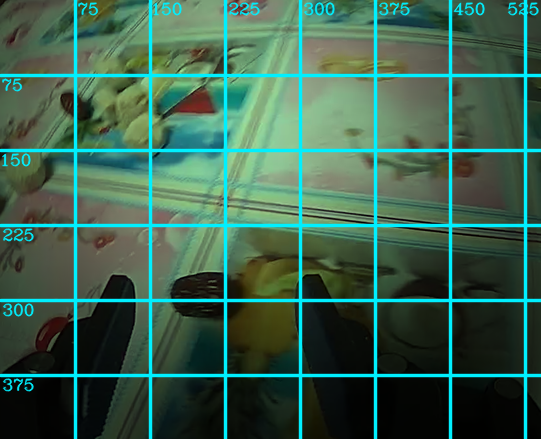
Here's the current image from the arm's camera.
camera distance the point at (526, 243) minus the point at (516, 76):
-5.8cm
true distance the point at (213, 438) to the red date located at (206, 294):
5.6cm
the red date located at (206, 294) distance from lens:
15.7cm
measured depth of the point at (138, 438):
13.5cm
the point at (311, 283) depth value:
11.1cm
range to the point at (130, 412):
14.2cm
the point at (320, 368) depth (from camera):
9.0cm
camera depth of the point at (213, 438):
13.4cm
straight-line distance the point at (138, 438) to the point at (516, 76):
28.0cm
